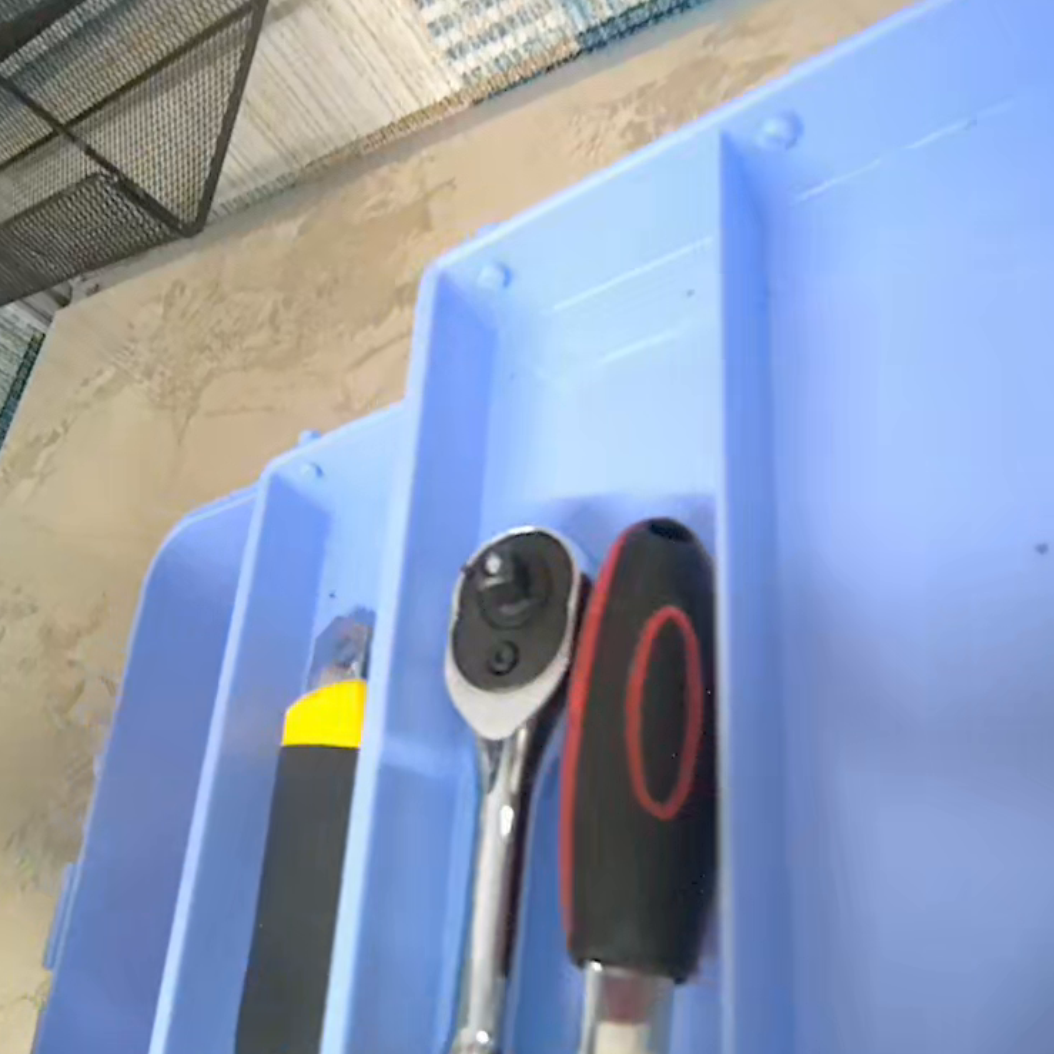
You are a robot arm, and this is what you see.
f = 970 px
Rotating the picture 90 degrees counterclockwise, which would sit farther right, the tool kit or the handle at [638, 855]? Return JSON. Answer: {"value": "the tool kit"}
With the gripper at the image centre, which of its sides is more likely to bump the tool kit, left or right? Return JSON. Answer: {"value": "right"}
Which way does the tool kit slide in the picture if it's pulled toward the handle, right or left? Return JSON. Answer: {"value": "left"}
